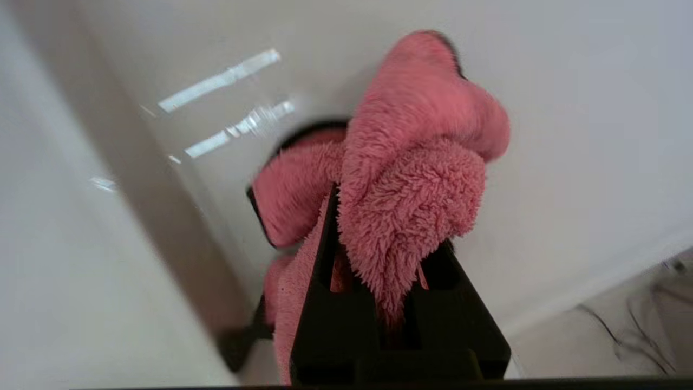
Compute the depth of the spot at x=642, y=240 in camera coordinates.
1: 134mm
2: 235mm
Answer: 2
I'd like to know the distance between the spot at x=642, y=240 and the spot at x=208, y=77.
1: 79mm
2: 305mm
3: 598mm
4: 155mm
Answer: 2
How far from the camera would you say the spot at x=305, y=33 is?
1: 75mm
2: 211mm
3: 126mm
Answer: 2
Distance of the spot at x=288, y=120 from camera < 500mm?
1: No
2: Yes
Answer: 2
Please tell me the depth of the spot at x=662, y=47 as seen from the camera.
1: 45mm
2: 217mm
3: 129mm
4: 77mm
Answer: 2
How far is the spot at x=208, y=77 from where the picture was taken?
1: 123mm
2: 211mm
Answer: 2
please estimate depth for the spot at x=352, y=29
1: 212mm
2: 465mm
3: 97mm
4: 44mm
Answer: 1
